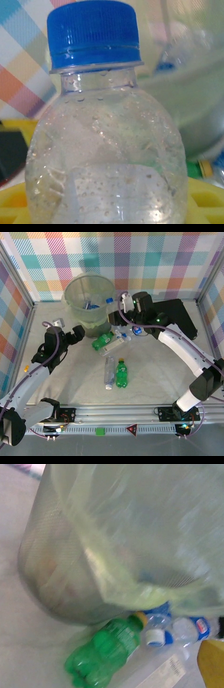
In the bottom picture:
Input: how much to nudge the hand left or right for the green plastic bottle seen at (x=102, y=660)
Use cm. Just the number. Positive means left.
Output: -1.4
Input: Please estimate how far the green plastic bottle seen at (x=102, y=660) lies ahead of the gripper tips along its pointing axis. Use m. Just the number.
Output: 0.124
